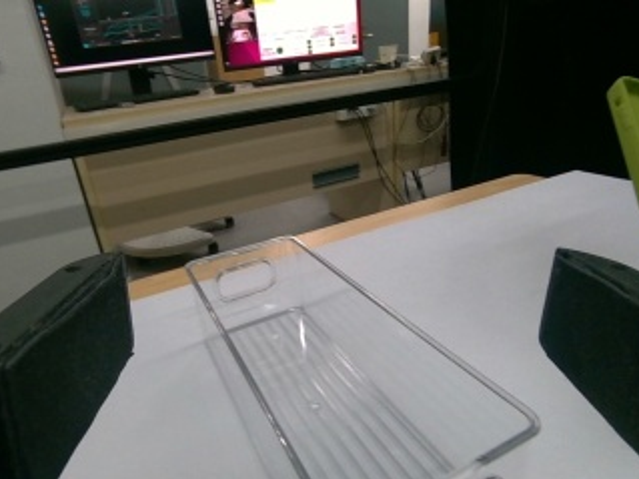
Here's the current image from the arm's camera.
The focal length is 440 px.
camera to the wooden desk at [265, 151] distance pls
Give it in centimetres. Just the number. 157.8
